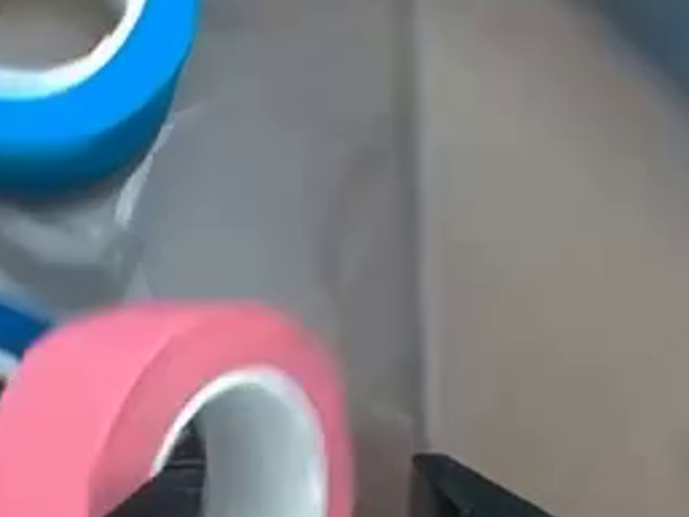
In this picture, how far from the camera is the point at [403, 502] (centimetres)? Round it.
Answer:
~17 centimetres
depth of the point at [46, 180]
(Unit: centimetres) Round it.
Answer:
~15 centimetres
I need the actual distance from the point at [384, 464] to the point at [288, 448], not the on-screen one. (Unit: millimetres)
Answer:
~43 millimetres
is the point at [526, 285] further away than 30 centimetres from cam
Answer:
Nope
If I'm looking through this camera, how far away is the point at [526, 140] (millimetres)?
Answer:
~194 millimetres
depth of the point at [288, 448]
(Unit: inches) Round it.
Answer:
~5 inches
